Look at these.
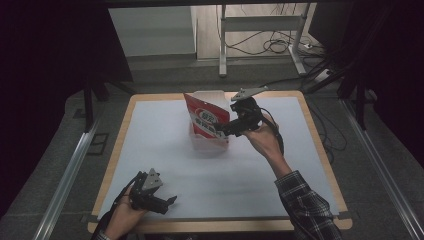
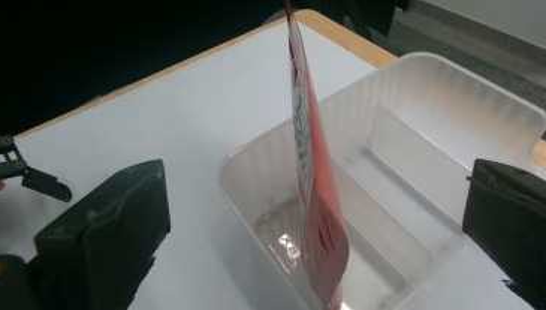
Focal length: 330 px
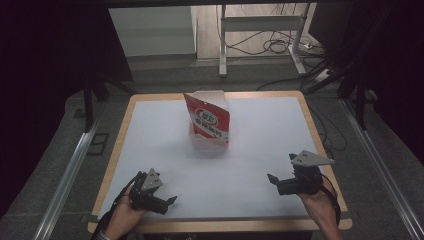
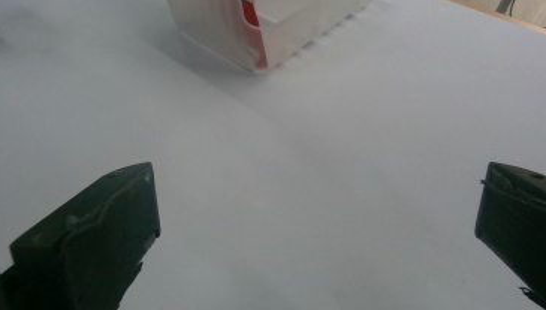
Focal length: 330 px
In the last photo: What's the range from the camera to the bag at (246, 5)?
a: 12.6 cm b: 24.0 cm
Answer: b
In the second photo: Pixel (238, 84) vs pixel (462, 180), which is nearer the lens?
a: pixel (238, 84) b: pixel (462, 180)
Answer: b
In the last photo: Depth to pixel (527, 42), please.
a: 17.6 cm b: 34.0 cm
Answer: b
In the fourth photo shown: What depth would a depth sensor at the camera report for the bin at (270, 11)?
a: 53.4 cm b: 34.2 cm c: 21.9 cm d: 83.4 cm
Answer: b
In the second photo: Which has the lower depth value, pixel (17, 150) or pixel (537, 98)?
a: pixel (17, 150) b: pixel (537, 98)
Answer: a
